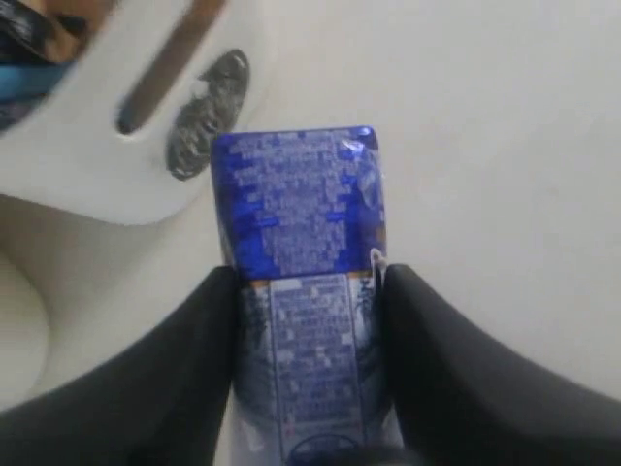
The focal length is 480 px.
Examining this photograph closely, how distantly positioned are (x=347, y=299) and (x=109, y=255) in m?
0.206

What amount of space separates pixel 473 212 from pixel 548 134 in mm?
63

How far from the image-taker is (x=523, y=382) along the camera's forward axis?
0.240 ft

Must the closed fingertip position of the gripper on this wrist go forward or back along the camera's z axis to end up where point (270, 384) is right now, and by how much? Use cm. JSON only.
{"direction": "back", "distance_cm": 4.9}

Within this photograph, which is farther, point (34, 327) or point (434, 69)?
point (434, 69)

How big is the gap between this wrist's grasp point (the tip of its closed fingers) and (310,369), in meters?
0.016

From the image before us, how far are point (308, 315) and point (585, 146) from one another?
23.7 cm

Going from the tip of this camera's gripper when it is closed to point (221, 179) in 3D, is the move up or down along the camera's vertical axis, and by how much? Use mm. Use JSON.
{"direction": "up", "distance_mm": 40}

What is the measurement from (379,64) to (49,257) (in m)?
0.230

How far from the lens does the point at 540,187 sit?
0.884ft

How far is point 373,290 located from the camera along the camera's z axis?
114 mm

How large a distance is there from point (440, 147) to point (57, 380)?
0.247 m

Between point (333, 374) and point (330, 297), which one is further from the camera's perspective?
point (330, 297)

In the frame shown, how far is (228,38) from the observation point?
0.210m

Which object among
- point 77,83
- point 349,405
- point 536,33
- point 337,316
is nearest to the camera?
point 349,405

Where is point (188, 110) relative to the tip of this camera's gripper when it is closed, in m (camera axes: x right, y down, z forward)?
(-0.054, -0.076, 0.090)

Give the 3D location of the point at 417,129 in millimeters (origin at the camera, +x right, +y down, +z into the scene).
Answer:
(66, -50, 291)

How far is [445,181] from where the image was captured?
27.9 cm

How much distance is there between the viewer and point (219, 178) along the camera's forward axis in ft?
0.382

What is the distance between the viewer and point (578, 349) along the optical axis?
245mm

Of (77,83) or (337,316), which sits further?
(77,83)

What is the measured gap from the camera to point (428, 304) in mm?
101

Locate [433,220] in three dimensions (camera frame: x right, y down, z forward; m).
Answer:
(0.071, 0.005, 0.274)

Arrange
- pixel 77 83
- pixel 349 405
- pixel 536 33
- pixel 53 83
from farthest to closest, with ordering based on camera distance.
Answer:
pixel 536 33 > pixel 53 83 > pixel 77 83 > pixel 349 405

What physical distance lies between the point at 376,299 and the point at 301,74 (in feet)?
0.733

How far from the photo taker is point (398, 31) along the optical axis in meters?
0.312

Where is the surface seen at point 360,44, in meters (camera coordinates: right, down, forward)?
(0.034, -0.109, 0.313)
